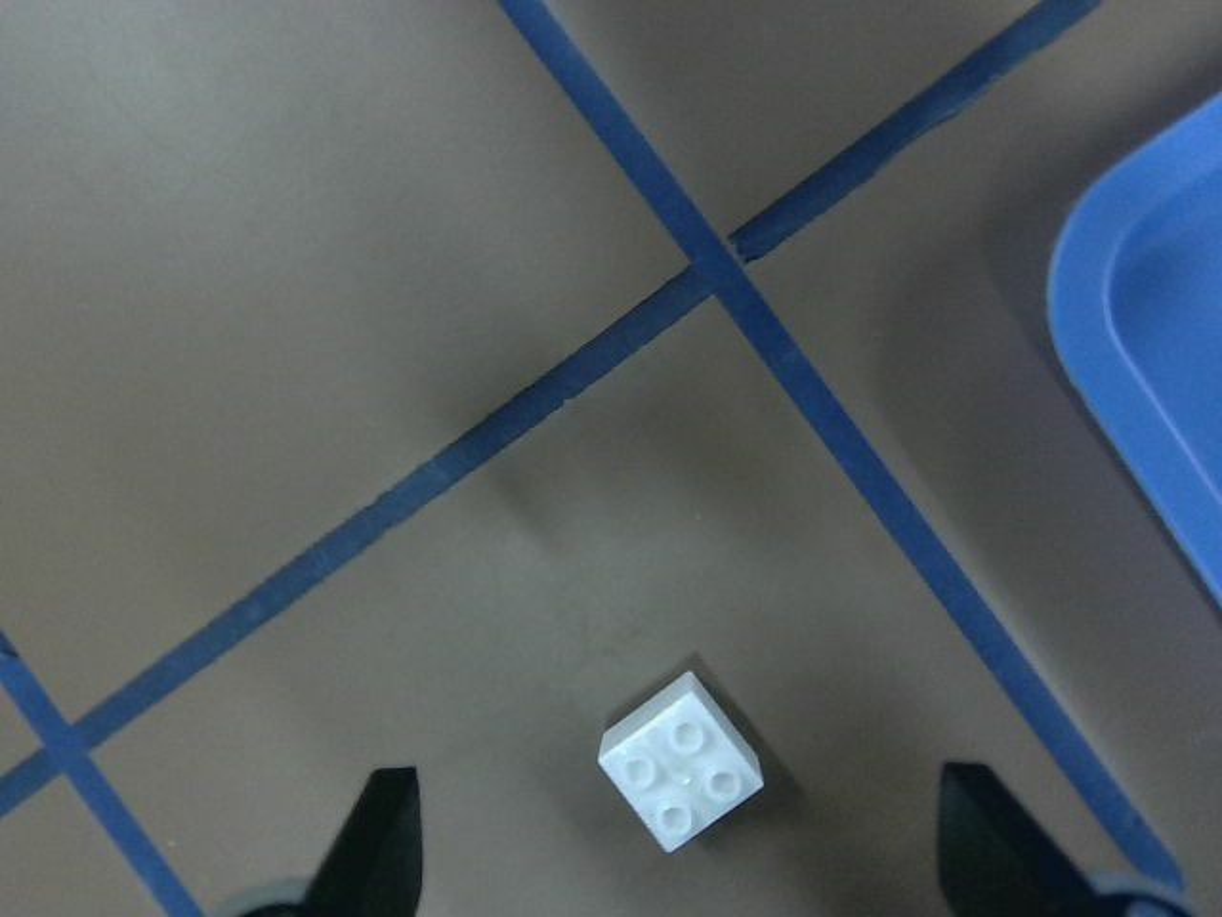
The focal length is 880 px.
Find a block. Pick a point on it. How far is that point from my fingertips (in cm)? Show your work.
Where the fingertips would meet: at (684, 779), depth ≈ 16.0 cm
Block: at (682, 759), depth ≈ 23.0 cm
Ahead = object depth − fingertip depth = 23.0 − 16.0 = 7.0 cm
Right of the fingertips ≈ 0.5 cm
Down from the fingertips ≈ 2.0 cm
Straight-line distance = √(ahead² + right² + down²) = √(7.0² + 0.5² + 2.0²) = 7.3 cm
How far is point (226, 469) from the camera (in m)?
0.24
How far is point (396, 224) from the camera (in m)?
0.24
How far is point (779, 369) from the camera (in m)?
0.23
